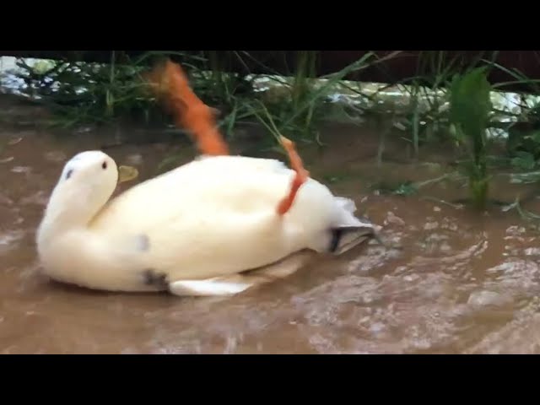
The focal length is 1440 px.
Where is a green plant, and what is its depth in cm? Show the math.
Location: (473, 127)
Edges: (468, 72), (480, 208)
Span in the image = √((480 - 468)² + (208 - 72)²) = 137 px
Real span ≈ 22.0 cm
Depth = focal length · real span / span in the image = 1440 · 22.0 / 137 = 231.2 cm
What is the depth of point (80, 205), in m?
2.08
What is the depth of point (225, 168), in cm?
218.4
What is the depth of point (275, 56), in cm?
298.9
